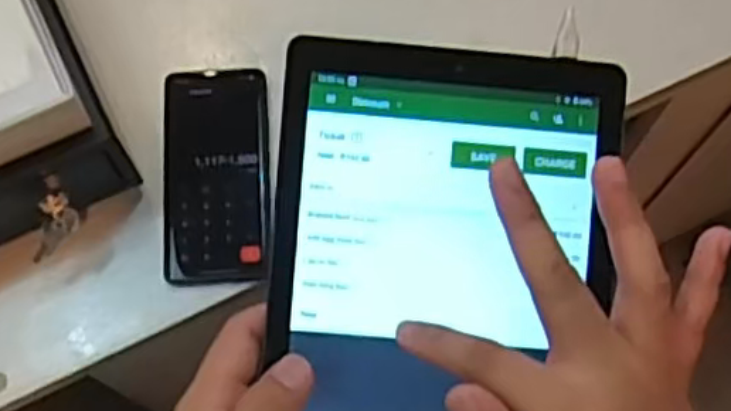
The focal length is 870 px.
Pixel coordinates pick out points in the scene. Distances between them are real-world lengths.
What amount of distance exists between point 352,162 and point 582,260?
0.117 m

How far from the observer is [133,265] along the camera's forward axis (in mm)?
618

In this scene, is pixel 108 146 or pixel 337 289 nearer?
pixel 337 289

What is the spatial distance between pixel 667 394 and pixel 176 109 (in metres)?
0.421

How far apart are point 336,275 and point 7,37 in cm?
28.0

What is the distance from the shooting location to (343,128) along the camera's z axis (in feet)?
1.326

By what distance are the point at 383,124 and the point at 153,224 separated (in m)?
0.277

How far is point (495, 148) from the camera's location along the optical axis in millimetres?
408

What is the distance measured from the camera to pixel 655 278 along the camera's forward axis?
1.148 ft

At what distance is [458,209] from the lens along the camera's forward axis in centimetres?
40.5

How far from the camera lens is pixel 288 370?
35.5cm

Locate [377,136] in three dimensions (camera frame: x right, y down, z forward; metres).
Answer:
(0.005, -0.032, 0.405)

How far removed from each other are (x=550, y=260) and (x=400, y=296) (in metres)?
0.078

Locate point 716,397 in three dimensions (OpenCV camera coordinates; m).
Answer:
(0.607, 0.334, 1.513)

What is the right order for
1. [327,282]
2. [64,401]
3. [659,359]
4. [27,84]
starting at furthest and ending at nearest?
[64,401], [27,84], [327,282], [659,359]

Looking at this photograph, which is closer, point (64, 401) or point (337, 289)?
point (337, 289)

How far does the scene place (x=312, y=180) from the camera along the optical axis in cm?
40.2

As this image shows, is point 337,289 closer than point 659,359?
No

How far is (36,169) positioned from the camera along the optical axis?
1.842ft

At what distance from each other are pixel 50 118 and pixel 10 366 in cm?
18.7

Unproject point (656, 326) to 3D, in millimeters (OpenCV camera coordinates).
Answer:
(117, 49, 353)

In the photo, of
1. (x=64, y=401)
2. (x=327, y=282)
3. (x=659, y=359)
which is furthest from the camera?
(x=64, y=401)

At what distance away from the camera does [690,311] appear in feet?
1.209
